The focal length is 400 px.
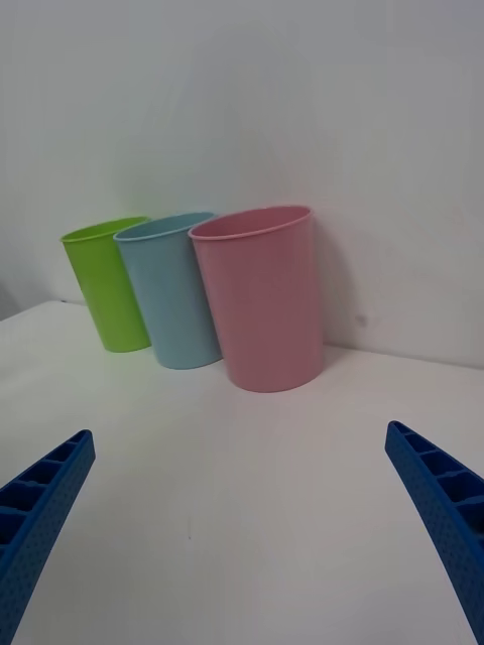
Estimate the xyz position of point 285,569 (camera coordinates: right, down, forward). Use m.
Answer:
(0.039, 0.198, 0.318)

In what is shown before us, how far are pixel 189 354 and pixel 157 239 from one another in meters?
0.19

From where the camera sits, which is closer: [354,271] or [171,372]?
[354,271]

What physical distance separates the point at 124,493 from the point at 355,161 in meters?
0.48

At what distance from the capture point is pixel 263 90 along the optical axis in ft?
1.71

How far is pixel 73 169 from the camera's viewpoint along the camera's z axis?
33.10 inches

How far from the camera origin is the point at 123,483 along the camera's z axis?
0.44 meters

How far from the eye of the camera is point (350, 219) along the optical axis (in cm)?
52.8

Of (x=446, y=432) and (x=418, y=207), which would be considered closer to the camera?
(x=446, y=432)

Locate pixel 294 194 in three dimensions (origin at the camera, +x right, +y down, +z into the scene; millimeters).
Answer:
(81, -187, 562)

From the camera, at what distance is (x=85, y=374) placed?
700 mm

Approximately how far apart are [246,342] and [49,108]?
0.67 meters

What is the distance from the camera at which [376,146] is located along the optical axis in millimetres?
471

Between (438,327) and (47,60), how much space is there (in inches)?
32.74

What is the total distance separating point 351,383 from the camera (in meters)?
0.53

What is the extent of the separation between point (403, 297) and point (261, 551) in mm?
364

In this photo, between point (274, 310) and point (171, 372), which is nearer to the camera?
point (274, 310)

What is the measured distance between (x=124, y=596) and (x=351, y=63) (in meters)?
0.58

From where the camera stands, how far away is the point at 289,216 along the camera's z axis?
562mm

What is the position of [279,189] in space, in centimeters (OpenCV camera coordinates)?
(6.1, -19.6, 57.3)

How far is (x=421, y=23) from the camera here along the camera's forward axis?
0.40m

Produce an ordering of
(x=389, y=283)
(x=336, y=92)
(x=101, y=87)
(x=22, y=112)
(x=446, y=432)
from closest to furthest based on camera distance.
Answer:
(x=446, y=432) → (x=336, y=92) → (x=389, y=283) → (x=101, y=87) → (x=22, y=112)

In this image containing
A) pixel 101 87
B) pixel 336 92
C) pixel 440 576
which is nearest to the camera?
pixel 440 576
